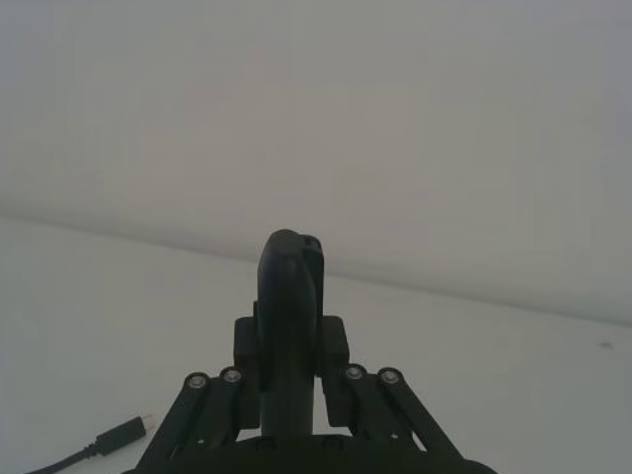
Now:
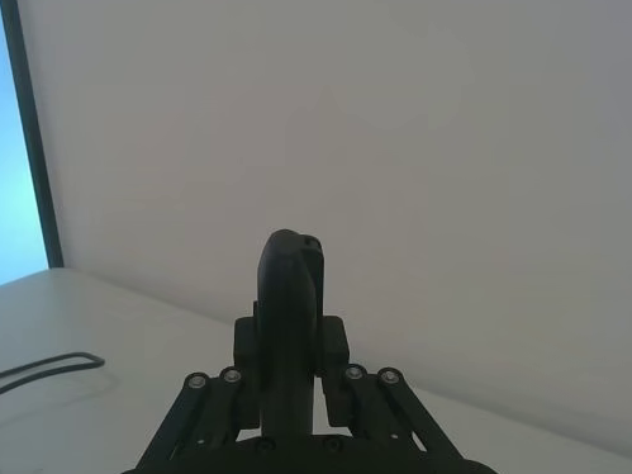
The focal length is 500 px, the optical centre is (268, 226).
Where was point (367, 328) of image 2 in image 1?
[214, 220]
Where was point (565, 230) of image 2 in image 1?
[360, 123]
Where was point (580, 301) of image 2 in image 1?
[372, 178]
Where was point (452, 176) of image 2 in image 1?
[277, 83]
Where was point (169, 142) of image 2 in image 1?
[6, 54]
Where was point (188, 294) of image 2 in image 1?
[41, 209]
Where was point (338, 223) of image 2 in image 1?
[184, 128]
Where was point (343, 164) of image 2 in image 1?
[185, 73]
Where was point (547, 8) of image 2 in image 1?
out of view
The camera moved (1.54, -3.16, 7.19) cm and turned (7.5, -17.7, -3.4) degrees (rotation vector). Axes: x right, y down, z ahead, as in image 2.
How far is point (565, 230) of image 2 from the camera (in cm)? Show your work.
In image 1: (360, 123)
Lens distortion: small
With the camera's turn undone = (360, 123) rotated by (-7.5, 17.7, 3.4) degrees = (537, 193)
Shift in y = 193 - 230 = -37 px
Pixels from centre = 193 - 226 = -33 px
Depth = (focal length * move down - pixels from centre * move ahead) / shift = (500 * (-3.16) - (-33) * 7.19) / (-37) = (-1580 - (-237.27)) / (-37) = -1342.73 / (-37) = 36.3 cm
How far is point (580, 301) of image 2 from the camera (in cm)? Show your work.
In image 1: (372, 178)
Lens distortion: small
With the camera's turn undone = (372, 178) rotated by (-7.5, 17.7, 3.4) degrees = (551, 254)
Shift in y = 254 - 301 = -47 px
Pixels from centre = 254 - 226 = 28 px
Depth = (focal length * move down - pixels from centre * move ahead) / shift = (500 * (-3.16) - 28 * 7.19) / (-47) = (-1580 - 201.32) / (-47) = -1781.32 / (-47) = 37.9 cm
